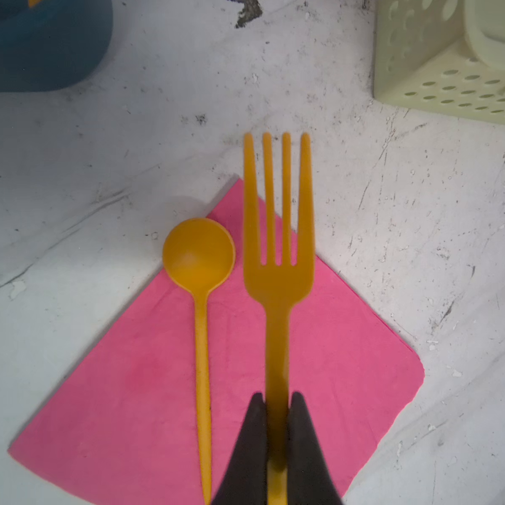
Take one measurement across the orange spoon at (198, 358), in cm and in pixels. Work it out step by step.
Actual size ≈ 14.4 cm
Opposite edges: (198, 218), (198, 454)
Size in pixels = 454 - 218 = 236 px
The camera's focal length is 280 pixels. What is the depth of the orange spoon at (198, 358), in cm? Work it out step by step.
Distance from the camera = focal length · actual size / size in pixels = 280 · 14.4 / 236 = 17.1 cm
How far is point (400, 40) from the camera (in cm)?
16.8
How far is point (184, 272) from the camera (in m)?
0.168
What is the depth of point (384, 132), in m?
0.207
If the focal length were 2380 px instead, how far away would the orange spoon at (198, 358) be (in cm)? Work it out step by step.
Distance from the camera = focal length · actual size / size in pixels = 2380 · 14.4 / 236 = 145.2 cm
